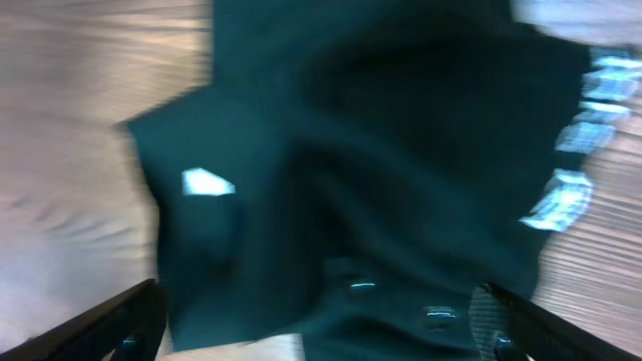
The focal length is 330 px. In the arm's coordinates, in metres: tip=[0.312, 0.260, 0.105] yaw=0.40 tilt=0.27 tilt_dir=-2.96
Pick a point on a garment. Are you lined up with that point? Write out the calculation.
Garment: at (375, 121)
Spot straight below the gripper: (367, 170)
Offset right in the image ≈ 0.003 m
Offset up in the image ≈ 0.029 m
Image right, in the arm's axes = (cos(yaw), sin(yaw)) = (cos(0.40), sin(0.40)) = (0.921, 0.389)
Image up, in the arm's axes = (-sin(yaw), cos(yaw)) = (-0.389, 0.921)
Move = offset right × image right + offset up × image up = 0.003 × (0.921, 0.389) + 0.029 × (-0.389, 0.921) = (-0.009, 0.028) m
New position = tip + move = (0.312, 0.260) + (-0.009, 0.028) = (0.303, 0.288) m
Length of the move = √((-0.009)² + 0.028²) = 0.029 m
Lined up (within 0.02 m)? 0.029 ≥ 0.02, so no
